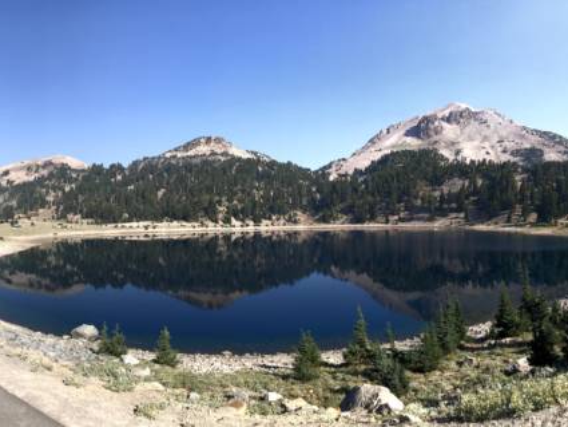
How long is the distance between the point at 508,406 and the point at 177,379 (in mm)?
20064

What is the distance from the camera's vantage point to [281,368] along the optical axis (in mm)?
40603

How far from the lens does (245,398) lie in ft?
79.4

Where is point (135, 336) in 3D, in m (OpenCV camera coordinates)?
(-16.13, 13.81, 59.62)

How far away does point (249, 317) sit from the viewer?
6885cm

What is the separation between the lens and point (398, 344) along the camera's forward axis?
4933 centimetres

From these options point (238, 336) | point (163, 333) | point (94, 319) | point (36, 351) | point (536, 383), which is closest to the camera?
point (536, 383)

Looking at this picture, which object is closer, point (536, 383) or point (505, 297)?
point (536, 383)

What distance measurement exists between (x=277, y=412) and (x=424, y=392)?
12.8 metres

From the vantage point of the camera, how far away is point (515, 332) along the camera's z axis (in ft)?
144

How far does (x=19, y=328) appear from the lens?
57.4 meters

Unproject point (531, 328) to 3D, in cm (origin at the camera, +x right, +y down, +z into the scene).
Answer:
(2344, 1095, 4462)

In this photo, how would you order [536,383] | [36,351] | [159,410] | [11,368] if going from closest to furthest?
[536,383] → [159,410] → [11,368] → [36,351]

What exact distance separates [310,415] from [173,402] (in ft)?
18.1

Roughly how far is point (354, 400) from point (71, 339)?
35.5 meters

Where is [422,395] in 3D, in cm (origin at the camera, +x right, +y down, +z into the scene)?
(821, 1070, 2860)

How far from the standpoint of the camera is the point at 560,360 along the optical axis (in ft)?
102

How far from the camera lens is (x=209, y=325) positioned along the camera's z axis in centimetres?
6472

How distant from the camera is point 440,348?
1516 inches

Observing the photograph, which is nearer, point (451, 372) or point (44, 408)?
point (44, 408)

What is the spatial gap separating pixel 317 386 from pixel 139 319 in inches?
1671

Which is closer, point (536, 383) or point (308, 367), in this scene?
point (536, 383)

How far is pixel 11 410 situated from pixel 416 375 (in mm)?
25750
